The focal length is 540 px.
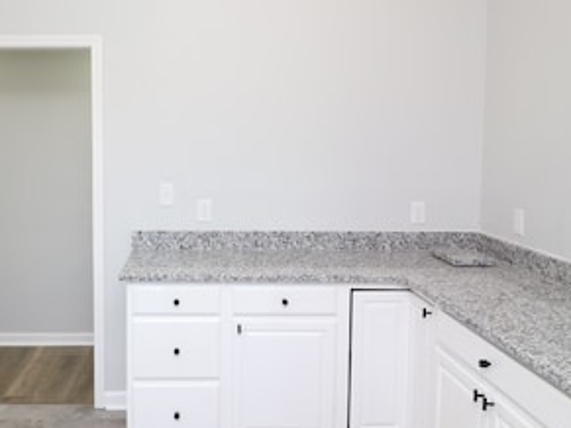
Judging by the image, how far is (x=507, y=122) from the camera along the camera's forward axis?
300 cm

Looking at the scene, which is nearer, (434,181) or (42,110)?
(434,181)

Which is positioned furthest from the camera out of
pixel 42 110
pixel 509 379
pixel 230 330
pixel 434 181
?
pixel 42 110

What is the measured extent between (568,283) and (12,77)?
3713 mm

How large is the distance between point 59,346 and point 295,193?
2319mm

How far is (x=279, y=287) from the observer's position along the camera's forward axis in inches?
103

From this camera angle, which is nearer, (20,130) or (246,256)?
(246,256)

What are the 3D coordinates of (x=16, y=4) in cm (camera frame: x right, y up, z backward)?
(-152, 118, -276)

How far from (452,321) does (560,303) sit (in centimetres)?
40

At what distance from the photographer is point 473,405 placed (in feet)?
6.99

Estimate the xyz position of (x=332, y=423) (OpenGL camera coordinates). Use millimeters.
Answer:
(198, -998, -2726)

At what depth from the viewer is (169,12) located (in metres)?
2.89

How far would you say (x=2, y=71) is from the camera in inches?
147

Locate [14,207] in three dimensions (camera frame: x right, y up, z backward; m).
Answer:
(-2.10, 0.05, -3.88)

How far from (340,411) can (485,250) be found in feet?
4.03

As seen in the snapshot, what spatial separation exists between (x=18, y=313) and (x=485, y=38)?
373cm

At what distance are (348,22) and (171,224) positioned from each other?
152 centimetres

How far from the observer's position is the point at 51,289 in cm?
400

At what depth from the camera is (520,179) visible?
2897mm

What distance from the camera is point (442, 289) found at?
8.04ft

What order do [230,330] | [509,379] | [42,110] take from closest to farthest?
[509,379]
[230,330]
[42,110]

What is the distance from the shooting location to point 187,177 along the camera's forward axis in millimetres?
3023
